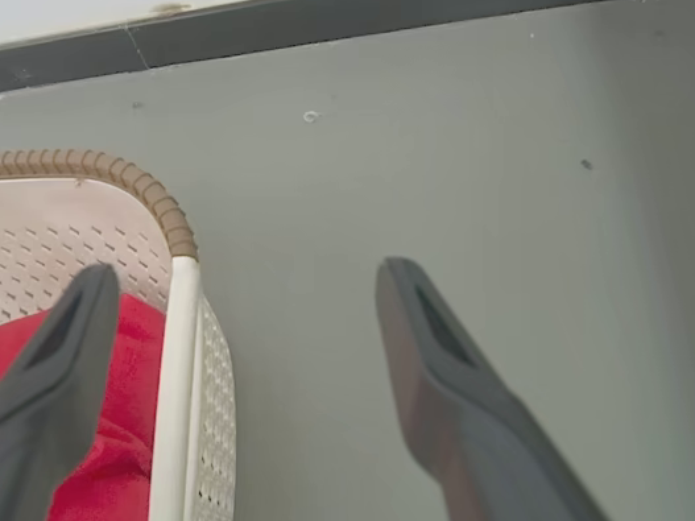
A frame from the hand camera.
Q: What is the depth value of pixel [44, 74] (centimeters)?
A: 45.1
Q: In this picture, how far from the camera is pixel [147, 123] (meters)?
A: 0.447
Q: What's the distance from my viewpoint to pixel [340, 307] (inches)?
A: 14.9
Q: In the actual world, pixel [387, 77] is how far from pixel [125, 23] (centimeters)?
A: 18.0
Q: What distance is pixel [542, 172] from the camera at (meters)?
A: 0.409
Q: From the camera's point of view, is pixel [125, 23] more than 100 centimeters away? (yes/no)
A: no
